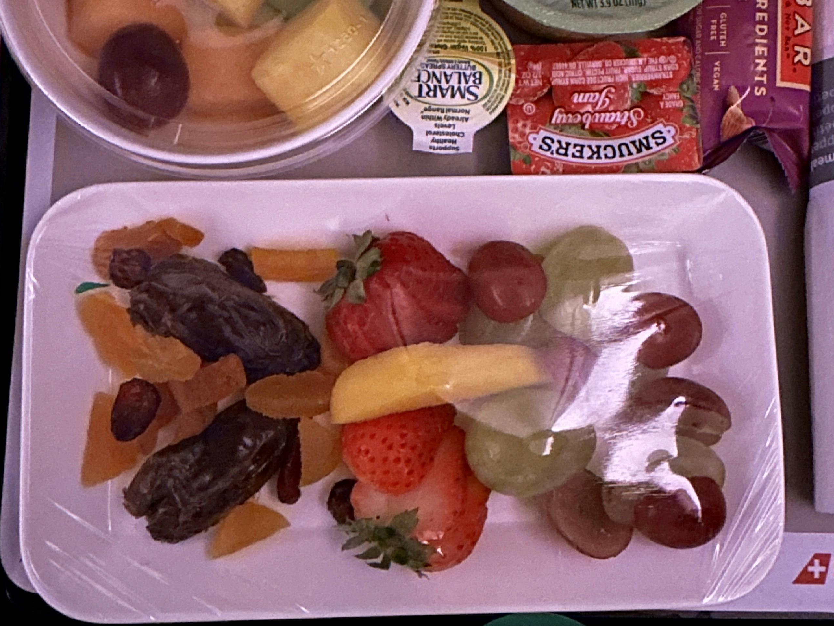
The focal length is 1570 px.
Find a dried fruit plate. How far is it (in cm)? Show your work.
Location: (309, 552)
Edge pixels: (26, 442), (775, 364)
Apparent size = √((775 − 26)² + (442 − 364)²) = 753 px
Actual size ≈ 19.5 cm
Depth = focal length × actual size ÷ apparent size = 1570 × 19.5 ÷ 753 = 40.7 cm
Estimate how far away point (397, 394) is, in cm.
39.4
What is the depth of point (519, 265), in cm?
40.7
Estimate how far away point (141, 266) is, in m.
0.408
